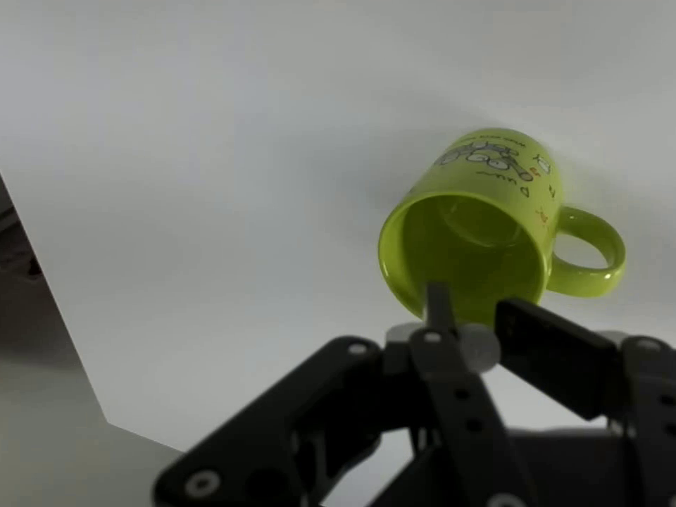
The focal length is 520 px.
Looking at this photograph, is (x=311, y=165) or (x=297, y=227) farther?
(x=297, y=227)

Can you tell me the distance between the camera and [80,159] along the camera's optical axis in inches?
19.43

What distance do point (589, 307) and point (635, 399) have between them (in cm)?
28.0

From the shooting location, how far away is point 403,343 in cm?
12.9

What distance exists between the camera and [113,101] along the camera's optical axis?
0.437m

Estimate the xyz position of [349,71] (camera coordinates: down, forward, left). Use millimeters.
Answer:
(-117, 332, -8)

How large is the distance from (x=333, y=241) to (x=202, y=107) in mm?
141

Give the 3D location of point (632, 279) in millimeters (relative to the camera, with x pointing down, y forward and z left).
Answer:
(17, 321, -191)

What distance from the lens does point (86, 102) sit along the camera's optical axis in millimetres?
450

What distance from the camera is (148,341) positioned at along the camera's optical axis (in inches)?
24.19

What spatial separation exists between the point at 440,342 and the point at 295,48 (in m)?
0.271

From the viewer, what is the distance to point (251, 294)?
492 mm

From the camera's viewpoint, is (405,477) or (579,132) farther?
(579,132)

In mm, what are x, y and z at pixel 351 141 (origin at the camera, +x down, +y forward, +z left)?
(-77, 359, -10)

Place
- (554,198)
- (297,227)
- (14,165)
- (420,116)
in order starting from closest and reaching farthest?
(554,198), (420,116), (297,227), (14,165)

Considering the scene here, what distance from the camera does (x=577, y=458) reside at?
86 millimetres

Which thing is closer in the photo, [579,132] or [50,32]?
[579,132]

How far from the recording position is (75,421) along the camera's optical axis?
84.7 centimetres

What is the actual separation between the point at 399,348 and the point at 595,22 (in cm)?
22.7

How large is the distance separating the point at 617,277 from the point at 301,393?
20.6 cm

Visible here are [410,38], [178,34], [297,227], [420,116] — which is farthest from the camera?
[297,227]

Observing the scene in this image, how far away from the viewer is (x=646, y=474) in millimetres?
71

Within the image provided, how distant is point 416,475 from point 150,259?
487 mm
